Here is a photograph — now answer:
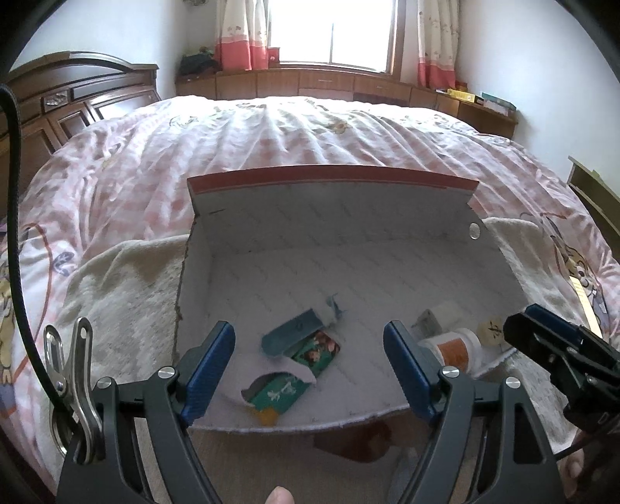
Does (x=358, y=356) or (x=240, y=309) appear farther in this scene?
(x=240, y=309)

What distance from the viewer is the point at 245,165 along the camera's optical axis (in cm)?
32.5

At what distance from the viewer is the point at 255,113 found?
1.545 ft

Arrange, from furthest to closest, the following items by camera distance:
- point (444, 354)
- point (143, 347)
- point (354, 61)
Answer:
point (354, 61) → point (143, 347) → point (444, 354)

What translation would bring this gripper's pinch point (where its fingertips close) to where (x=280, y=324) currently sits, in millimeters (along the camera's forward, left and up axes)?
(54, 24, -16)

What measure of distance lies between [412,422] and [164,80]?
2338mm

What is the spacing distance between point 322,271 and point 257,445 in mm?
158

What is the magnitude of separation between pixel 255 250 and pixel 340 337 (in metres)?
0.12

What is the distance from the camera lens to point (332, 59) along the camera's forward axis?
1.94 meters

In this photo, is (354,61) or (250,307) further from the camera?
(354,61)

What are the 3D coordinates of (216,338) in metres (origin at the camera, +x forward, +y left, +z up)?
(0.092, 0.040, -0.033)

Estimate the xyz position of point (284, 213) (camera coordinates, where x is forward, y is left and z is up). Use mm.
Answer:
(201, 22, 41)

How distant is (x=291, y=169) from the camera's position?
0.17 m

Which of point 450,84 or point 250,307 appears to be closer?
point 250,307

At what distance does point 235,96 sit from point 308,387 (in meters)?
2.35

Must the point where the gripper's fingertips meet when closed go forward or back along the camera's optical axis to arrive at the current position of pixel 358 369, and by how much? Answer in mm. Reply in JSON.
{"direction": "forward", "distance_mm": 33}

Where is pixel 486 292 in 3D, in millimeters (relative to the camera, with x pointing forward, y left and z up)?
(202, -187, -33)

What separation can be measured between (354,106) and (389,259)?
1092mm

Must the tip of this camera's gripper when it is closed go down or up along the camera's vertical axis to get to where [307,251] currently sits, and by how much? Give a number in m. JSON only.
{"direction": "up", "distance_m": 0.044}

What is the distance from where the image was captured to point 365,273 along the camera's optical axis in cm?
22.1

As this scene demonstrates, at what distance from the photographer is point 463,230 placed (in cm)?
23.1

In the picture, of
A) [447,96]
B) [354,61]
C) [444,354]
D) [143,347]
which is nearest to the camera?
[444,354]

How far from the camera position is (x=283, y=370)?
147mm

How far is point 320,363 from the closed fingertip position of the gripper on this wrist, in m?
0.05

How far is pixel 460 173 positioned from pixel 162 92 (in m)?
2.10

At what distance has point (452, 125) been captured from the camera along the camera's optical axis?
36.10 inches

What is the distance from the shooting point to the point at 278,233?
0.715ft
